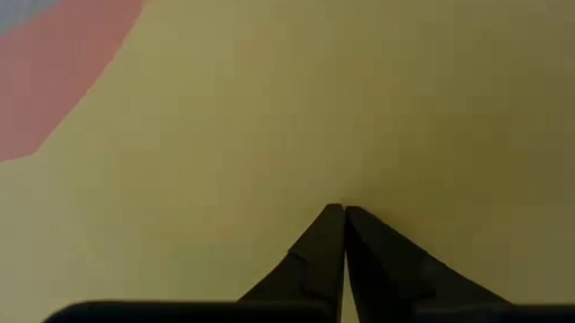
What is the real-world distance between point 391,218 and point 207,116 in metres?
0.061

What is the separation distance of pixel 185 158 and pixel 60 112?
0.048m

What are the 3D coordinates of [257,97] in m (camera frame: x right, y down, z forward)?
(-0.009, -0.019, 0.108)

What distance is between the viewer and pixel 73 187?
0.126 m

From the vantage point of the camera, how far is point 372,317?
78 millimetres

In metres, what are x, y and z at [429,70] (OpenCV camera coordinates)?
(0.037, -0.024, 0.095)

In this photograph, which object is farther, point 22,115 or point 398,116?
point 22,115

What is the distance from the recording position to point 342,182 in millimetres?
103

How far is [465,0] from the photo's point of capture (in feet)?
0.302

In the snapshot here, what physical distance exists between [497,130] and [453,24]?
0.030 meters

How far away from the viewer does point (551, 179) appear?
0.089 metres

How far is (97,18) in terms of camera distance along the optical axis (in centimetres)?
12.1

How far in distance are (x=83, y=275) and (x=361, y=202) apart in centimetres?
9.4

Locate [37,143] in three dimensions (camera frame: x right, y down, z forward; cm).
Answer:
(-8.4, -0.6, 12.9)

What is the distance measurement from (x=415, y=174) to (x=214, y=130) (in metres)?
0.059

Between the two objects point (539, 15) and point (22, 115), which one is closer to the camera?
point (539, 15)

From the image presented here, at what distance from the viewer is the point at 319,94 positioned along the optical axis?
104mm

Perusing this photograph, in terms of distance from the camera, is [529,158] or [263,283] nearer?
[263,283]

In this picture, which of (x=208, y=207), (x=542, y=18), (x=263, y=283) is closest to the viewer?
(x=263, y=283)

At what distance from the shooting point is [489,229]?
9.4 cm

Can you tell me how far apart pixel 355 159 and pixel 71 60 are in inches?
3.83

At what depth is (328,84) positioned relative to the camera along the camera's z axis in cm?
10.3

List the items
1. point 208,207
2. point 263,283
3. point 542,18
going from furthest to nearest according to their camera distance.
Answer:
1. point 208,207
2. point 542,18
3. point 263,283
